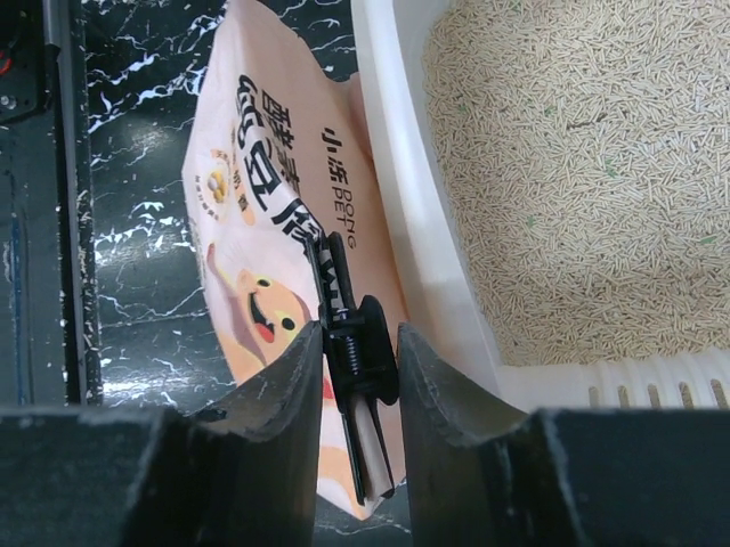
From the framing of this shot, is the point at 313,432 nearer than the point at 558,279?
Yes

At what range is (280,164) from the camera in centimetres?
18.7

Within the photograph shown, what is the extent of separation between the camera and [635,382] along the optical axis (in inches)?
7.75

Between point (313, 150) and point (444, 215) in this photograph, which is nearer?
point (444, 215)

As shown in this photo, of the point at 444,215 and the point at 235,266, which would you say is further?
the point at 235,266

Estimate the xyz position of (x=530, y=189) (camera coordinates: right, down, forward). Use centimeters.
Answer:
(10.3, -5.7, 28.4)

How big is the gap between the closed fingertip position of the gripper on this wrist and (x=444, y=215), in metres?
0.07

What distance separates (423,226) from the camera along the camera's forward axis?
18.9 centimetres

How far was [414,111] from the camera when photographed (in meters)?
0.18

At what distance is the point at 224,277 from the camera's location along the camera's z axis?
247mm

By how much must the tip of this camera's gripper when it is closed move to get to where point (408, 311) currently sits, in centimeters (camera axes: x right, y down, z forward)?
(2.2, -0.3, 7.7)

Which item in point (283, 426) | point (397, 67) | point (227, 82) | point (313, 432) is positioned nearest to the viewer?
point (283, 426)

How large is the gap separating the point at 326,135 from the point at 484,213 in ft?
0.41

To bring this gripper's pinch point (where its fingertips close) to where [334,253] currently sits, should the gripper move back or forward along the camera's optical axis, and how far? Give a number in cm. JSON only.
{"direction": "forward", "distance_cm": 2.4}

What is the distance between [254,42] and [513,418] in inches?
7.75

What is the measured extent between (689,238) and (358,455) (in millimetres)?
230

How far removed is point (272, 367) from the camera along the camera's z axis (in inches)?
4.09

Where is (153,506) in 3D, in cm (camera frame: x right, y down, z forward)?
(-1.7, 1.8, 3.4)

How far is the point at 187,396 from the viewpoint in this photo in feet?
1.24

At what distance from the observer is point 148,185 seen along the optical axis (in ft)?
1.33

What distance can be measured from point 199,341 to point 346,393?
0.878 feet

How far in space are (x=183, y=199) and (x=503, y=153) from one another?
0.893 ft

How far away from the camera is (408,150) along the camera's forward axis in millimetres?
182

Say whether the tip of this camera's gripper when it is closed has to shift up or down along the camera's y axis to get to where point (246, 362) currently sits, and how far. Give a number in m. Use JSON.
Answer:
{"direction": "down", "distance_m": 0.032}

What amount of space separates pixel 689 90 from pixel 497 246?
13.9 cm

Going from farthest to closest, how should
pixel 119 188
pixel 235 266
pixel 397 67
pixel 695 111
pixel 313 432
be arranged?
pixel 119 188, pixel 695 111, pixel 235 266, pixel 397 67, pixel 313 432

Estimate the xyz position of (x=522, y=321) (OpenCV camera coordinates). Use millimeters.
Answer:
(100, 28, 290)
